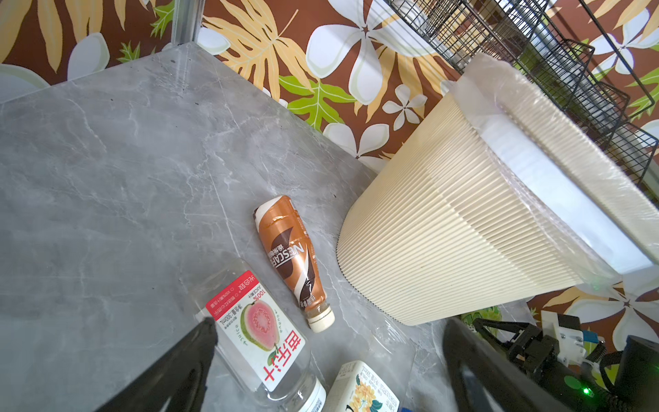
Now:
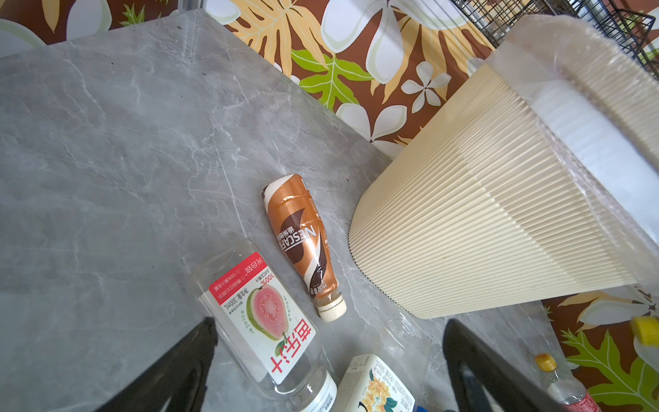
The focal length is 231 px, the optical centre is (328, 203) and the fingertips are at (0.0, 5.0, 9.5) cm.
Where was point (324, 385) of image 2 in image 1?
[314, 391]
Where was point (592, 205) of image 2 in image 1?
[536, 218]
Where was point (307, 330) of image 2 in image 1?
[297, 341]
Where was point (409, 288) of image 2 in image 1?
[394, 297]
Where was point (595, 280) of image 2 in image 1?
[551, 281]
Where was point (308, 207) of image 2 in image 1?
[296, 225]
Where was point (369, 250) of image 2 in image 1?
[355, 262]
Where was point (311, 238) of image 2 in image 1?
[299, 254]
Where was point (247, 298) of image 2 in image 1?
[241, 313]
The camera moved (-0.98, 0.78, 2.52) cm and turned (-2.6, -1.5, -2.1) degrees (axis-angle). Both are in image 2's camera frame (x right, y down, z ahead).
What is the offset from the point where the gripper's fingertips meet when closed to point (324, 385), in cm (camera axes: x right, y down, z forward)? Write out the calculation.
In image 1: (314, 391)
Lens distortion: small
Without the rotation = (314, 391) rotated by (2.6, 1.5, 2.1) degrees = (314, 373)
Shift in y = 373 - 385 = -12 px
Pixels from centre = 373 - 203 = 170 px
Depth = (focal length × move down - pixels from centre × move ahead) / shift = (231 × 0.78 - 170 × 2.52) / (-12) = (180.18 - 428.4) / (-12) = -248.22 / (-12) = 20.7 cm
Right of the camera ≈ -0.3 cm
Down from the camera ≈ 15.3 cm
From the fingertips = (right, down, depth) - fingertips = (-0.3, 15.3, 20.7) - (0.0, 5.0, 9.5) = (-0.3, 10.3, 11.2) cm
Between the fingers? no
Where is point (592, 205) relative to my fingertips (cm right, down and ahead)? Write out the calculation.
In image 1: (536, 218)
Lens distortion: small
Without the rotation = (536, 218) rotated by (2.6, 1.5, 2.1) degrees = (546, 216)
Shift in x = 546 - 592 = -46 px
Pixels from centre = 546 - 328 = 218 px
Depth = (focal length × move right - pixels from centre × move ahead) / shift = (231 × (-0.98) - 218 × 2.52) / (-46) = (-226.38 - 549.36) / (-46) = -775.74 / (-46) = 16.9 cm
Right of the camera = (x - centre x) × depth / focal length = (592 - 328) × 16.9 / 231 = 19.3 cm
Down from the camera = (y - centre y) × depth / focal length = (205 - 203) × 16.9 / 231 = 0.1 cm
From the fingertips = (right, down, depth) - fingertips = (19.3, 0.1, 16.9) - (0.0, 5.0, 9.5) = (19.3, -4.9, 7.4) cm
Between the fingers? no
